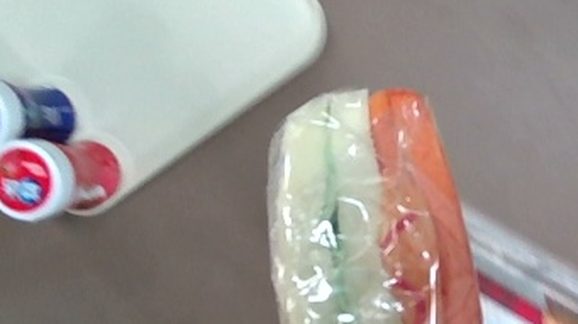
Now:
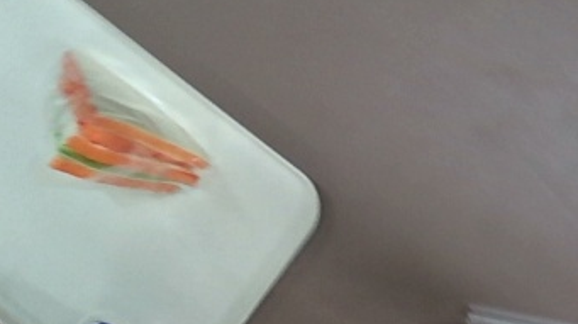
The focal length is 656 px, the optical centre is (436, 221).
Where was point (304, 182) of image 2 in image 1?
[313, 8]
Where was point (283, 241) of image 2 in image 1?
[273, 65]
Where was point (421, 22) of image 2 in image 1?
out of view
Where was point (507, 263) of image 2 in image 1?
[491, 161]
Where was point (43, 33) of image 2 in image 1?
out of view
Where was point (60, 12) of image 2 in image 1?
out of view
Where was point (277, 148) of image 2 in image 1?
out of view
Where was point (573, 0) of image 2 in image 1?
out of view
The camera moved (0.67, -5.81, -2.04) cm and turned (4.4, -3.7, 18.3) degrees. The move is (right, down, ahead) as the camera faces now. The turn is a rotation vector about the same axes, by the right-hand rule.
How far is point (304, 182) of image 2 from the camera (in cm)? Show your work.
Match in image 1: (313, 8)
Lens distortion: small
Corrected for the turn = (313, 8) rotated by (-4.4, 3.7, -18.3) degrees = (307, 105)
Parallax in y = 105 - 182 = -77 px
Pixels from centre = 105 - 221 = -116 px
Depth = (focal length * move down - pixels from centre * move ahead) / parallax = (656 * (-5.81) - (-116) * (-2.04)) / (-77) = (-3811.36 - 236.64) / (-77) = -4048 / (-77) = 52.6 cm
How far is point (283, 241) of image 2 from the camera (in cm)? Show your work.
Match in image 1: (273, 65)
Lens distortion: small
Corrected for the turn = (273, 65) rotated by (-4.4, 3.7, -18.3) degrees = (287, 169)
Parallax in y = 169 - 241 = -72 px
Pixels from centre = 169 - 221 = -52 px
Depth = (focal length * move down - pixels from centre * move ahead) / parallax = (656 * (-5.81) - (-52) * (-2.04)) / (-72) = (-3811.36 - 106.08) / (-72) = -3917.44 / (-72) = 54.4 cm
